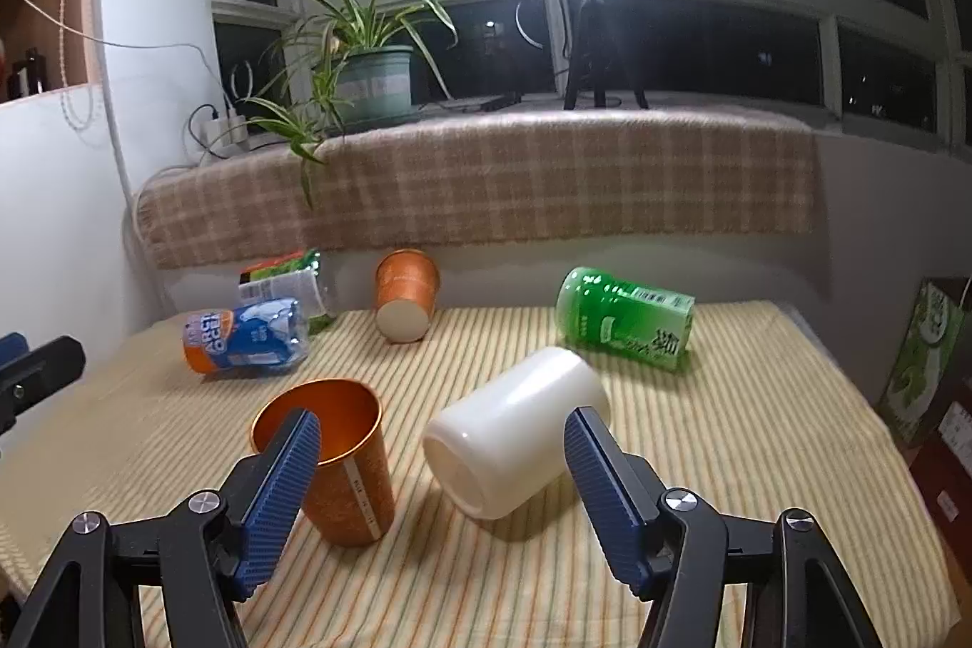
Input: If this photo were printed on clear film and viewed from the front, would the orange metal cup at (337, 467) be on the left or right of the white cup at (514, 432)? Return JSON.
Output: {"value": "left"}
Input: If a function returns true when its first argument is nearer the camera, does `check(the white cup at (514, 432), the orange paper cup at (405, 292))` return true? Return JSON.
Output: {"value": "yes"}
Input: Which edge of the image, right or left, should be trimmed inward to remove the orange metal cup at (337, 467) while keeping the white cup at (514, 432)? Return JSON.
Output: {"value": "left"}
